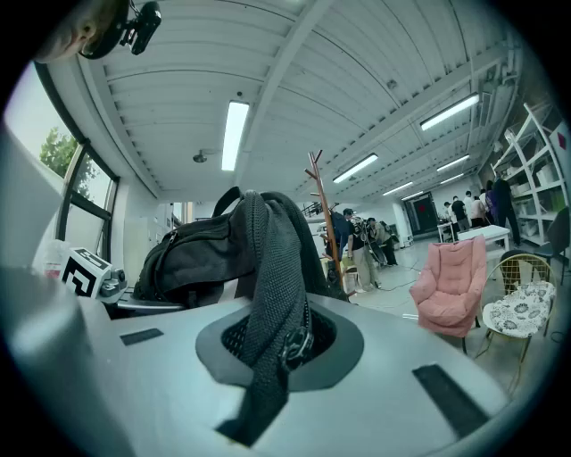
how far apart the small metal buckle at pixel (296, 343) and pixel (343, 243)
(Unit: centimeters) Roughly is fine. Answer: 72 centimeters
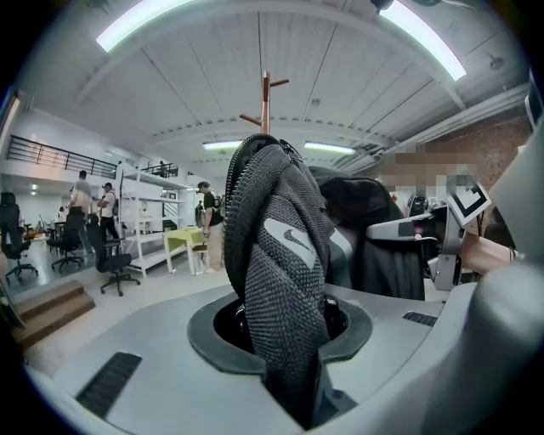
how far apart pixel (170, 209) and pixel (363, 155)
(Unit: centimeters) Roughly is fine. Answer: 571 centimeters
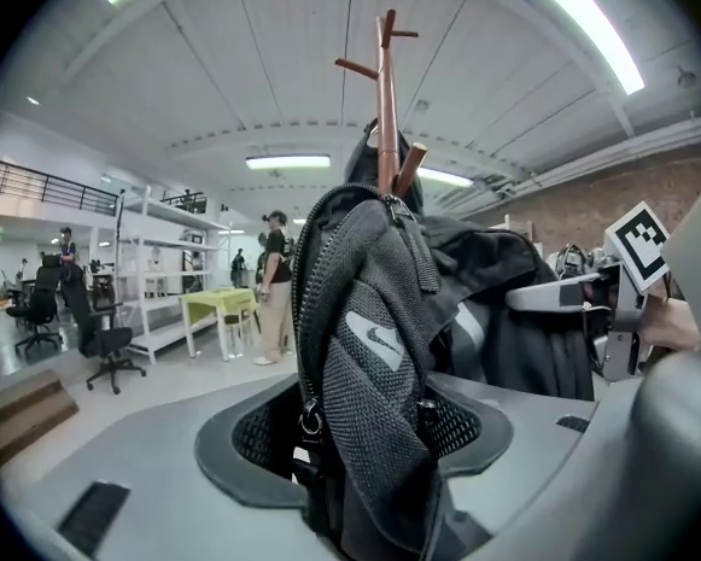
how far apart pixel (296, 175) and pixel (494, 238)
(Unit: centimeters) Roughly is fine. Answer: 376 centimeters
